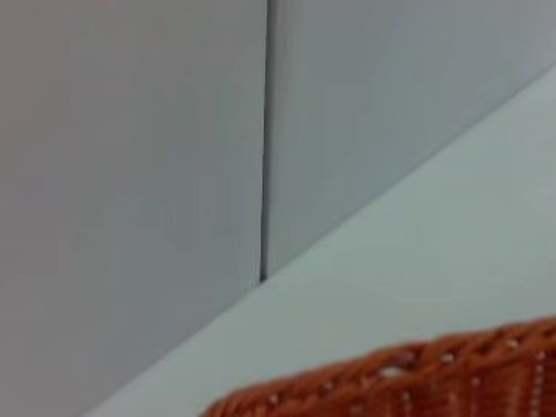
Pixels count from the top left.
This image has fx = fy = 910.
**Question:** the depth at the point at (531,57) in centimetres? No need to be exact.
**Answer:** Approx. 59 centimeters

**Question:** the depth at the point at (327,295) in centimetres? No need to be exact.
**Answer:** Approx. 48 centimeters

**Question:** How far does the point at (161,115) lie from the point of view of this shot in centimetres? No need to be exact.
**Answer:** Approx. 34 centimeters

**Question:** Depth check: which is nearer the camera, the point at (313,45) or the point at (358,250)?
**Answer:** The point at (313,45)

**Question:** From the point at (531,57), how far is the point at (400,392) in centimetres? No need to be exact.
**Answer:** Approx. 31 centimeters

